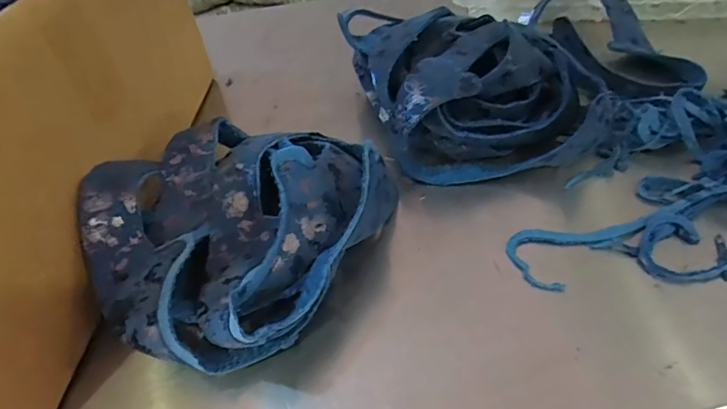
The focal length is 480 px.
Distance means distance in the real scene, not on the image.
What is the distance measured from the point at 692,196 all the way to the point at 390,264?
0.873 ft

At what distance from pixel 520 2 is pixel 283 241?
1.842 feet

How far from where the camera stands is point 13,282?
306 mm

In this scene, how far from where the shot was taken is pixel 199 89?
63.5cm

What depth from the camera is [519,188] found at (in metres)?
0.463

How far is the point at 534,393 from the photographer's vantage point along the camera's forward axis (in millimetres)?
292

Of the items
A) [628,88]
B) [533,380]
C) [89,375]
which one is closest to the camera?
[533,380]

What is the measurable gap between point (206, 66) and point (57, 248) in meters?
0.385

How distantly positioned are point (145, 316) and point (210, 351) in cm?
4.6

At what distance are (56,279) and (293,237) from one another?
0.520ft

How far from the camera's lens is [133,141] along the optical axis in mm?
447

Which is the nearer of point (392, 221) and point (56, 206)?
point (56, 206)

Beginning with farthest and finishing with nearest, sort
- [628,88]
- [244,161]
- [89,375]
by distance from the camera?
[628,88] → [244,161] → [89,375]

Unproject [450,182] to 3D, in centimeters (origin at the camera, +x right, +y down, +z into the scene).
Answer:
(8.4, -2.1, 45.8)

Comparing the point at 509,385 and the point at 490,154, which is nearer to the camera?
the point at 509,385

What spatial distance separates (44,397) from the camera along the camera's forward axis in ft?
1.056

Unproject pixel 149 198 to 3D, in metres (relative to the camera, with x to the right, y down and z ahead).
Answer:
(-0.173, -0.004, 0.407)

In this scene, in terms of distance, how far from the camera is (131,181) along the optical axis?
15.36 inches

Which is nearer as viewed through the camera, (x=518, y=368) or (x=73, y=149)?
(x=518, y=368)

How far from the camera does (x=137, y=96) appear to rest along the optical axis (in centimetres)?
45.7

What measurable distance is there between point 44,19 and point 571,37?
1.712 feet

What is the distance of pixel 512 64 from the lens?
17.92 inches

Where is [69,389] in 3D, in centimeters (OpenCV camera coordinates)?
(-20.0, 12.7, 34.3)
